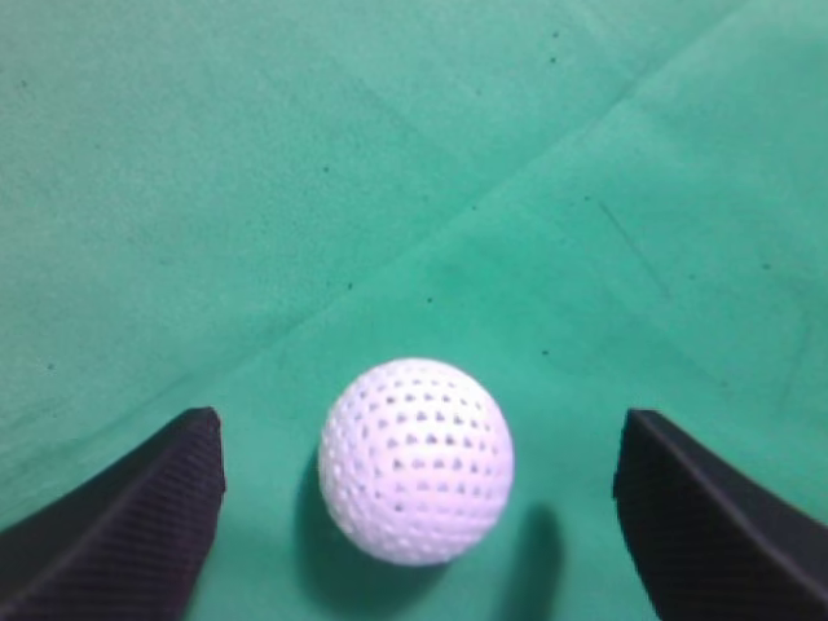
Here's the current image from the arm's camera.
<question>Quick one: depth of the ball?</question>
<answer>Looks like 0.11 m.</answer>
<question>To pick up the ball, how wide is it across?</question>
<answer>Maybe 0.04 m.</answer>
